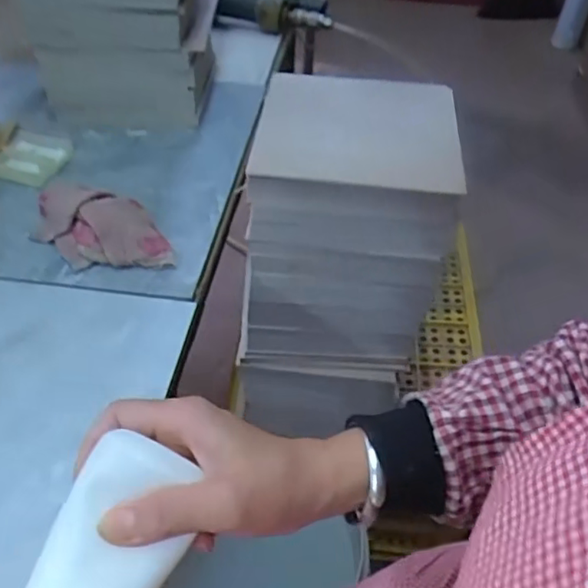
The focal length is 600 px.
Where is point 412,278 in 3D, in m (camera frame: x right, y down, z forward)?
(0.118, -0.016, 0.602)

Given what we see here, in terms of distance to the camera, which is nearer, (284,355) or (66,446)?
(66,446)

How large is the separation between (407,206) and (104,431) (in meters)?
0.32

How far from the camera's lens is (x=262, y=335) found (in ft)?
2.23

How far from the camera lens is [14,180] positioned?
25.67 inches

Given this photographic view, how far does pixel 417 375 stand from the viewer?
97.4 cm

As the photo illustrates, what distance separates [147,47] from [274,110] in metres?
0.24

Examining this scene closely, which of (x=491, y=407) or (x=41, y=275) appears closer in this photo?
(x=491, y=407)

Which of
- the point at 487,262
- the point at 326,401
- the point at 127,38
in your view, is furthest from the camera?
the point at 487,262

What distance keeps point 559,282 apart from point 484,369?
1684 mm

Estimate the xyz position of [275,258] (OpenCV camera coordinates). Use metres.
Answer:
(-0.018, -0.035, 0.596)

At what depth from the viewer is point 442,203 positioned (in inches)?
20.69

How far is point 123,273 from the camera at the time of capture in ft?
1.82

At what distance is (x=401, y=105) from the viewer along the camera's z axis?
552 millimetres

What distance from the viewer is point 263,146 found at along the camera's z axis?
1.635 feet

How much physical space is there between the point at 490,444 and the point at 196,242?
34.5cm

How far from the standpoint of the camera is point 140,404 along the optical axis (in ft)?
1.09

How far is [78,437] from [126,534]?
0.18 metres

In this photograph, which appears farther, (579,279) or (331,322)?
(579,279)

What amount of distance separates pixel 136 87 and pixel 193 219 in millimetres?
201

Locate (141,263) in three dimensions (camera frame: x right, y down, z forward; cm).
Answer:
(-14.1, -2.8, 55.7)

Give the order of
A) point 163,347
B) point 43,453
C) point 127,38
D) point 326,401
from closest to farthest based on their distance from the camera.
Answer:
point 43,453 < point 163,347 < point 127,38 < point 326,401

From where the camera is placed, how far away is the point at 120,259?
1.830ft
